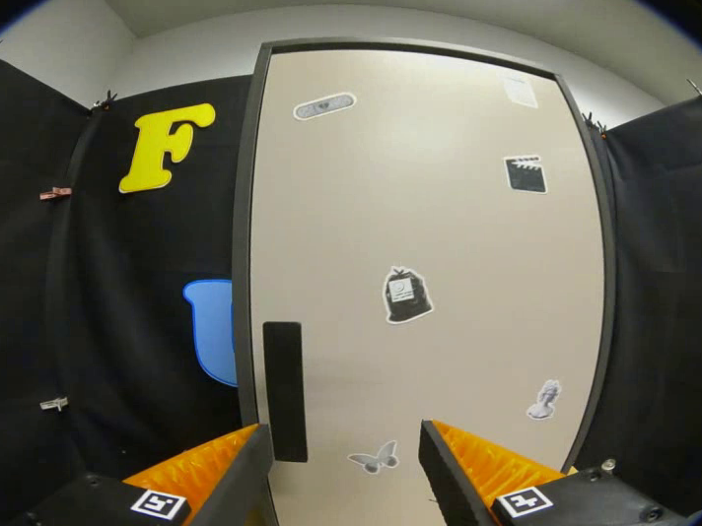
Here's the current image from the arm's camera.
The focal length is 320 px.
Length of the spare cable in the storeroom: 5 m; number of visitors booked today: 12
Depth estimate for the spot at x=427, y=311, please.
About 10.4 inches from the camera.
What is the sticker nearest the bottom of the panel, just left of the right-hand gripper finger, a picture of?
A butterfly
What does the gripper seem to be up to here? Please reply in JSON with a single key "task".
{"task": "approaching a flat panel that looks like a door, possibly to open it"}
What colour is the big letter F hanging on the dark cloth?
Yellow
Not the pixel distance, the real one: how far is the butterfly at x=376, y=459 from the clapperboard at x=526, y=172?
Roughly 13.9 inches in a straight line.
is the camera less than 7 inches away from the dark upright handle at x=285, y=390
Answer yes or no.
No.
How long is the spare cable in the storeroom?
The spare cable in the storeroom is 5 m long.
